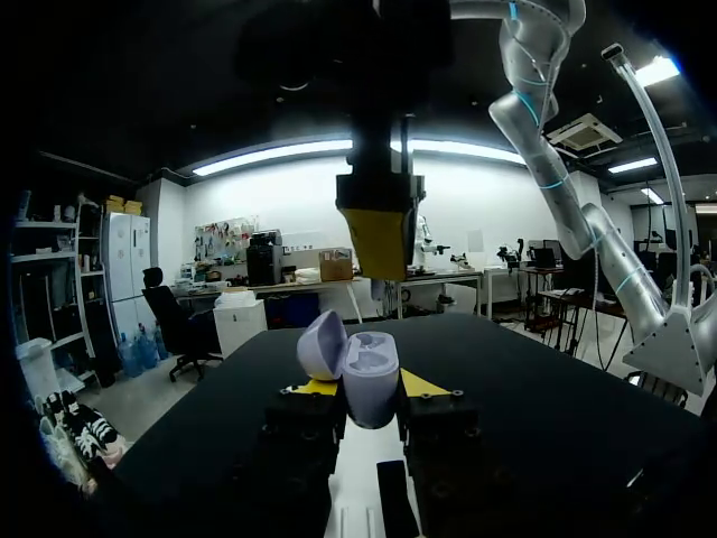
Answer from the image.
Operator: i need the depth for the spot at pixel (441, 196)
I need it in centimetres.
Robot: It's about 316.9 centimetres away.
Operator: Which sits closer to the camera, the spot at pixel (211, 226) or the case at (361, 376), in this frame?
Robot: Looks like the case at (361, 376).
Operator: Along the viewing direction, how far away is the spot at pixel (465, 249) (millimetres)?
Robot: That's 3167 millimetres.
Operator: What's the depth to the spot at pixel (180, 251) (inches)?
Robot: Somewhere near 110.2 inches.
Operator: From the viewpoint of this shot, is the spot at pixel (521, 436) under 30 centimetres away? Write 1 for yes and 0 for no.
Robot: 1
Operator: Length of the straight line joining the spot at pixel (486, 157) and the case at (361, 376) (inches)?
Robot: They're about 164.2 inches apart.
